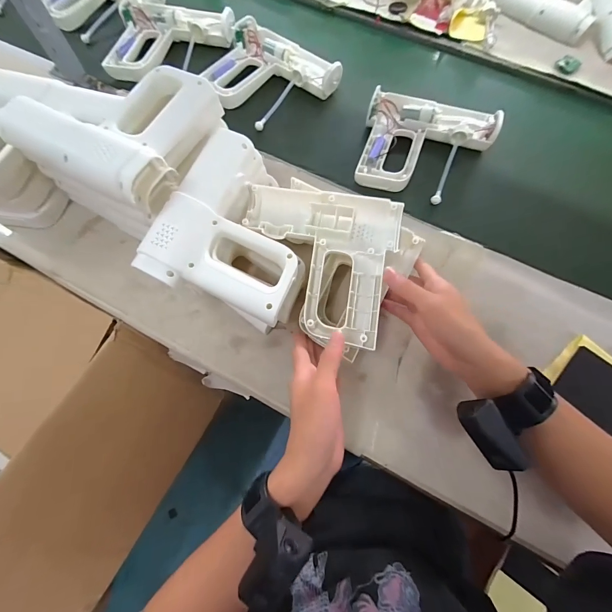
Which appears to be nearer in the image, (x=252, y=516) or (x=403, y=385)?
(x=252, y=516)

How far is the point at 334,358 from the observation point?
0.953 feet

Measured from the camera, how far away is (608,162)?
26.15 inches

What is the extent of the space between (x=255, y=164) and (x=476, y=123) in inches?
15.15

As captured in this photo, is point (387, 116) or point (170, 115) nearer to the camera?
point (170, 115)

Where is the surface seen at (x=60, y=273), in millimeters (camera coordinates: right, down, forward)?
(-355, -48, 454)

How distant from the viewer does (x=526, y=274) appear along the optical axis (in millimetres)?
453

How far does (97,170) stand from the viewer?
0.348 m

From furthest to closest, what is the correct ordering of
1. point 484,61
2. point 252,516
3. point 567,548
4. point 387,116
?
1. point 484,61
2. point 387,116
3. point 567,548
4. point 252,516

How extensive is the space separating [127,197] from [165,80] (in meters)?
0.165

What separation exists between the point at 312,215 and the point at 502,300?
0.957ft

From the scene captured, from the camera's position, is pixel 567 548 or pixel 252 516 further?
pixel 567 548

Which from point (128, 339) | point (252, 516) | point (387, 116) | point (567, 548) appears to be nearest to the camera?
point (252, 516)

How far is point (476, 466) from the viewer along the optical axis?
0.364 metres

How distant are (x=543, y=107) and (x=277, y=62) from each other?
1.757 feet

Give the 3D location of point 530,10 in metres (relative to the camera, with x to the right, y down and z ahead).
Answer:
(0.437, -0.575, 0.611)

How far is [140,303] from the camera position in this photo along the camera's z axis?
45.2cm

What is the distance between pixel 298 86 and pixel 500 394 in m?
0.589

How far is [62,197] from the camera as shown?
0.482m

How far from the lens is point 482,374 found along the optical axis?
30.6 centimetres

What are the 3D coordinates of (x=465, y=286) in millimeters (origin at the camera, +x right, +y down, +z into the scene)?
(222, -28, 438)

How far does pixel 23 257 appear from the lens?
473 mm

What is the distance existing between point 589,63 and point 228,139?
74.4 cm
